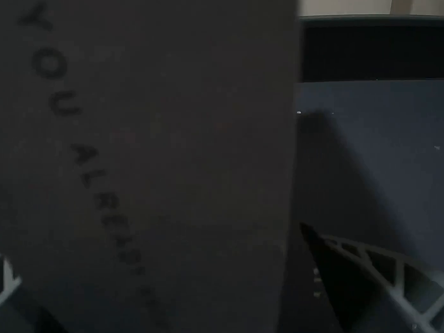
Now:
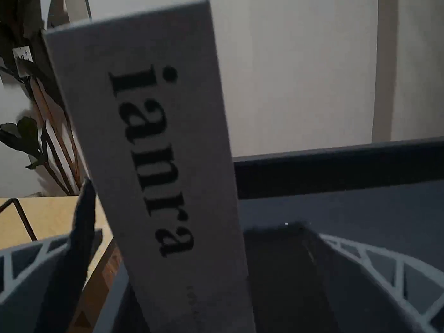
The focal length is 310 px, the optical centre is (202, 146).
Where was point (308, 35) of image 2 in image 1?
out of view
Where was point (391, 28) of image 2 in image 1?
out of view
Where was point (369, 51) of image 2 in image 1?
out of view
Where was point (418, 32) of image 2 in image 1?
out of view
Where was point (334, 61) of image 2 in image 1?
out of view
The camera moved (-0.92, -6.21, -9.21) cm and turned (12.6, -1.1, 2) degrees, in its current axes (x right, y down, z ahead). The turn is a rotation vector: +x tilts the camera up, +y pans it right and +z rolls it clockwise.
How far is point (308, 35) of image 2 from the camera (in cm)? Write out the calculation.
Same point in image 1: out of view, so can't triangulate
Depth by eye ≈ 121.1 cm
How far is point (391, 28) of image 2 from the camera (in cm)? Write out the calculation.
Same point in image 1: out of view, so can't triangulate
Depth by eye ≈ 129.4 cm
